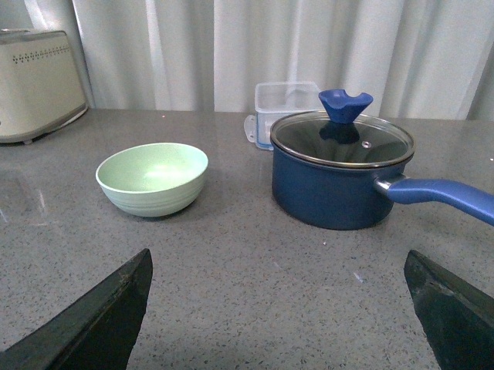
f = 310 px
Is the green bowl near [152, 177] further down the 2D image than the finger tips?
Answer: No.
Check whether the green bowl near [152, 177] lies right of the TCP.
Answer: no
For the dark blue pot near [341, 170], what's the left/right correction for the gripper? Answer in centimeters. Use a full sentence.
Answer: For the fingers to line up with the dark blue pot near [341, 170], the hand should shift 9 centimeters right.
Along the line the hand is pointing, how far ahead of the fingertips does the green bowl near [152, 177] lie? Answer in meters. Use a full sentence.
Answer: Depth-wise, along the approach, the green bowl near [152, 177] lies in front of the fingers by 0.31 meters.
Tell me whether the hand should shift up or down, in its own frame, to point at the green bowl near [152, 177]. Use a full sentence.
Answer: To aim directly at the green bowl near [152, 177], the end effector must shift, in its own frame, down.
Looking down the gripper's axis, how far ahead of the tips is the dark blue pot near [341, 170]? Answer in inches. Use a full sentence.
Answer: The forward distance from the fingertips along the tool axis to the dark blue pot near [341, 170] is 8 inches.
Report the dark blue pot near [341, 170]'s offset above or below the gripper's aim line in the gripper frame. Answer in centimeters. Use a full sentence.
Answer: In the gripper's frame, the vertical correction needed to align with the dark blue pot near [341, 170] is 7 centimeters down.
